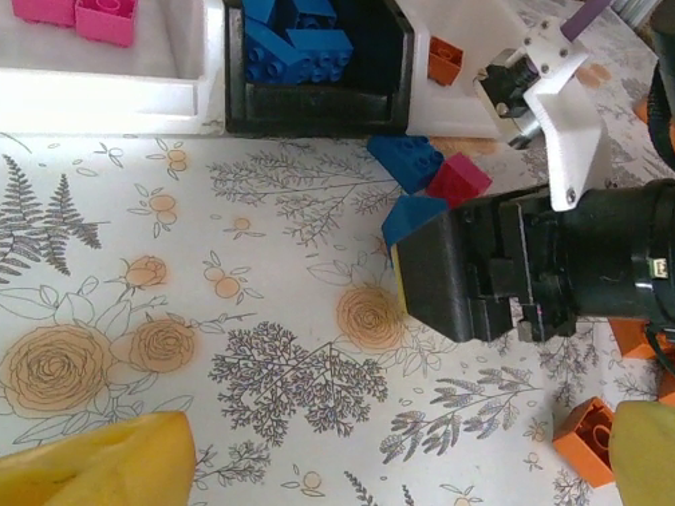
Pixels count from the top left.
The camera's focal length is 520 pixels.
> Which side of the blue brick at (411, 161), left or right, should a spoon go if it must sit between the blue brick at (411, 161) and the orange brick at (581, 438) in the picture?
right
> If you subtract the horizontal image position of the orange brick at (581, 438) from that of the blue brick at (411, 161), measured from the left edge, is the result positive?
no
